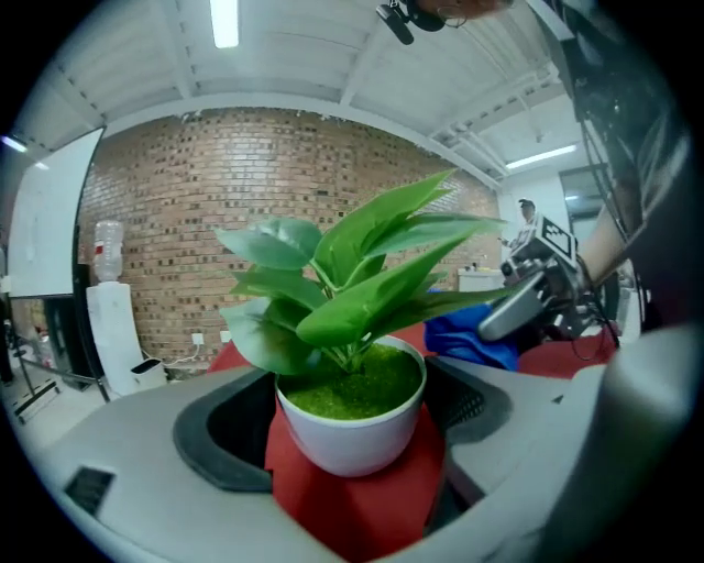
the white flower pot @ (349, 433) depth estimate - 0.07 meters
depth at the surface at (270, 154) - 1.24 meters
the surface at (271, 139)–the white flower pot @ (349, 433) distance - 1.98 meters
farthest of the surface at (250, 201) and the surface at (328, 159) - the surface at (328, 159)
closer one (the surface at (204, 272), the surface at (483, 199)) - the surface at (204, 272)
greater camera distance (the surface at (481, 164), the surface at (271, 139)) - the surface at (481, 164)
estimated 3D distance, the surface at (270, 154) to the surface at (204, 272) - 1.18 meters
